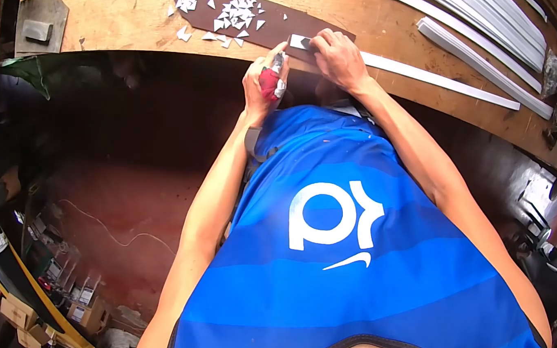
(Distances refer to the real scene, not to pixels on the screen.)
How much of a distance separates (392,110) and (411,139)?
62mm

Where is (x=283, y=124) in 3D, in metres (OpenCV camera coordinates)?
(0.010, -0.095, 0.471)

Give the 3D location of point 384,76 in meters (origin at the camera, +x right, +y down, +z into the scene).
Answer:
(0.239, -0.218, 0.502)

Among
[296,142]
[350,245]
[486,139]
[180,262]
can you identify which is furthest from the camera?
[486,139]

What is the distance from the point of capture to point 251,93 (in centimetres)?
43.0

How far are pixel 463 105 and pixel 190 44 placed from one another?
2.293ft

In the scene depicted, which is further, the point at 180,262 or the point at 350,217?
the point at 180,262

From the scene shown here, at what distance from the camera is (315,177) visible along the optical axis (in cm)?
29.5

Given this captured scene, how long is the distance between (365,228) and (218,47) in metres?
0.450

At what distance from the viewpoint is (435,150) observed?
319 millimetres

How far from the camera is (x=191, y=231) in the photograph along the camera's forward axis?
0.352 meters

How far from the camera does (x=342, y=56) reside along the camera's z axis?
0.394m

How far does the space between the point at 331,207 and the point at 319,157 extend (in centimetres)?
7.9

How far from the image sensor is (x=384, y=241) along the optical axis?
22.7 centimetres

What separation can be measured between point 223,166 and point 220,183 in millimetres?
29

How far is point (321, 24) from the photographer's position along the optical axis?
1.470 ft

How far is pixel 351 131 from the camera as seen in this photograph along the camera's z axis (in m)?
0.368

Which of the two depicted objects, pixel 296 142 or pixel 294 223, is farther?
pixel 296 142

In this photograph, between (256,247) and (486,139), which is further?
(486,139)

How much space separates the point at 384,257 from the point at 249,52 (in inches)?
18.17

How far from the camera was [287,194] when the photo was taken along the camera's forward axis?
29.0 cm

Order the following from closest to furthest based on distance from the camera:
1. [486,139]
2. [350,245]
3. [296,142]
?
[350,245]
[296,142]
[486,139]

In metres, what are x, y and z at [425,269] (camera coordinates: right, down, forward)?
(0.126, 0.084, 0.179)
